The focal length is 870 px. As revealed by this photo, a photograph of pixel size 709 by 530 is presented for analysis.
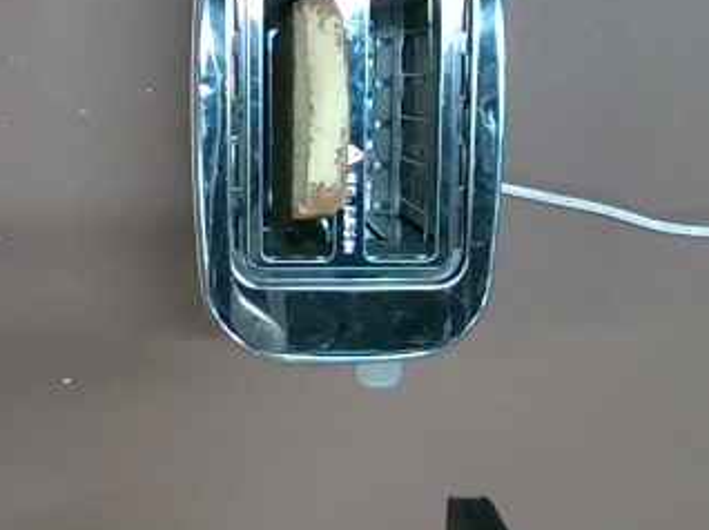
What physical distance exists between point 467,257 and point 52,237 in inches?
12.07

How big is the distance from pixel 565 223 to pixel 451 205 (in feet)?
0.72

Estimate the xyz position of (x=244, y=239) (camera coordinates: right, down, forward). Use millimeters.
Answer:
(-56, -13, 432)

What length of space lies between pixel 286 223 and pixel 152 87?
20.5 centimetres

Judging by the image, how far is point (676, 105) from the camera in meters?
0.63

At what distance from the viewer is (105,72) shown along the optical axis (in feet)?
1.89

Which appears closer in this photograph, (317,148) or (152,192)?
(317,148)

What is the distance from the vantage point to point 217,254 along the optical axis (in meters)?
0.43

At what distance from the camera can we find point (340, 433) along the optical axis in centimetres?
64.9

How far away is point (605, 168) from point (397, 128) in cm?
22.1

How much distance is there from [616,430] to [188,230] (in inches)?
13.79

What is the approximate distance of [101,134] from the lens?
0.58 metres

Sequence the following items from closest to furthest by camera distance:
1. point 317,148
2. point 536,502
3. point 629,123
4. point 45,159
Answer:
point 317,148 → point 45,159 → point 629,123 → point 536,502

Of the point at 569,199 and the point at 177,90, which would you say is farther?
the point at 569,199

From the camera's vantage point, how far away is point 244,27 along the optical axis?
1.347ft

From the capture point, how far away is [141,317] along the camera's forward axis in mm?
613

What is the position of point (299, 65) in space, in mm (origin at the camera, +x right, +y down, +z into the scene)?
(-27, -96, 408)

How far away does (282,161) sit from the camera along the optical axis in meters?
0.43

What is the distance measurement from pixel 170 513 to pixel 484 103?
39.3 cm

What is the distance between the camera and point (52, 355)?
0.61 m

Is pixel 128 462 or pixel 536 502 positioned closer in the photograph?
pixel 128 462

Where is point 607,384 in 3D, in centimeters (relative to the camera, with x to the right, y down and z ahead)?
(18.3, 8.6, 66.8)

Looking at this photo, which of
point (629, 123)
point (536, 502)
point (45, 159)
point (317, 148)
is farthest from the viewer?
point (536, 502)
